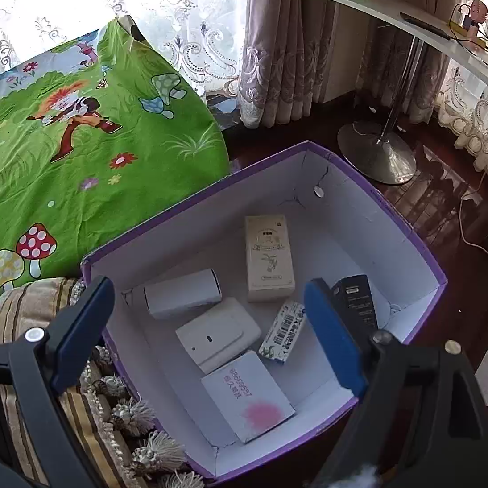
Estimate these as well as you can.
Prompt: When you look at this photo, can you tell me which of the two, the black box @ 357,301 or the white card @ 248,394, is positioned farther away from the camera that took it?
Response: The black box

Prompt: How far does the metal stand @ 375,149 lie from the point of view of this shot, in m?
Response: Roughly 1.126 meters

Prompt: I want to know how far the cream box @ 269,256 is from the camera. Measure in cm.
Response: Roughly 30.6 centimeters

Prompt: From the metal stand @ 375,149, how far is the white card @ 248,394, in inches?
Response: Roughly 49.4 inches

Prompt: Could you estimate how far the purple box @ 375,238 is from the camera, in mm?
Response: Roughly 294 millimeters

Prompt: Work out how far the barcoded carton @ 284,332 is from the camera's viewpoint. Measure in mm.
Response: Roughly 276 millimeters

